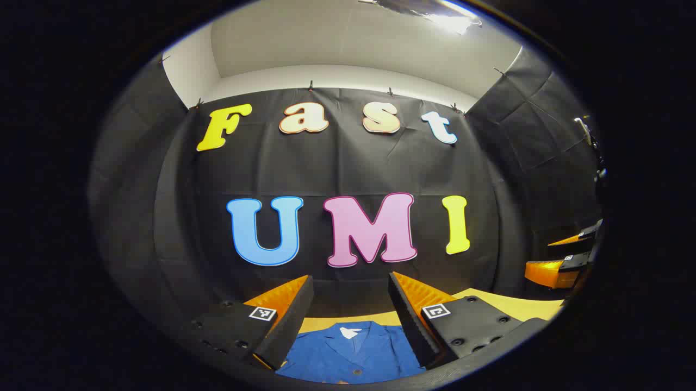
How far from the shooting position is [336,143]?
74.1 cm

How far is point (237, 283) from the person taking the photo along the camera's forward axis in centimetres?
58.6

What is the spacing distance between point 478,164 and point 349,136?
0.734m

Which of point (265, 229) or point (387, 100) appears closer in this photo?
point (265, 229)

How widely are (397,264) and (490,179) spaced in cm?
75.3

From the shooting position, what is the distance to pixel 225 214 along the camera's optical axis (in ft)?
2.039

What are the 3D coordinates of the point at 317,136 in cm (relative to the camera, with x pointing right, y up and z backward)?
(-14.3, 32.0, -74.2)

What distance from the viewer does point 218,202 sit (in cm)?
62.5

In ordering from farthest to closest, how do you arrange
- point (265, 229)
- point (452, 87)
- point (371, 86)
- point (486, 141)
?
point (452, 87) > point (371, 86) > point (486, 141) > point (265, 229)

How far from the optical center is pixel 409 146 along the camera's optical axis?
76.5 centimetres

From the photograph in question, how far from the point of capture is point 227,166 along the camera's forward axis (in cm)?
65.5

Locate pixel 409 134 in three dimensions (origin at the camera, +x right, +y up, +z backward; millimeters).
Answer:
(310, 366, -789)

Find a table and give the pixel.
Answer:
[516,305]

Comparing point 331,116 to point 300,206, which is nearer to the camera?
point 300,206

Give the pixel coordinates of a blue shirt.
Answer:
[354, 353]

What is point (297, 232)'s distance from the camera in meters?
0.644

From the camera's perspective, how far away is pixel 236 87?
3.403 feet

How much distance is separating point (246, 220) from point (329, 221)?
350 millimetres

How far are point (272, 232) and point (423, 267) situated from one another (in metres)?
0.653
